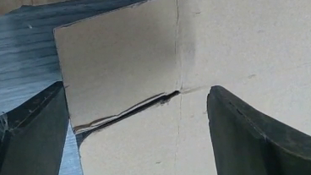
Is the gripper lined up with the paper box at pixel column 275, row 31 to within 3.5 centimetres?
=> no
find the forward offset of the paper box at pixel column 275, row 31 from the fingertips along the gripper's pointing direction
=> around 3.7 centimetres
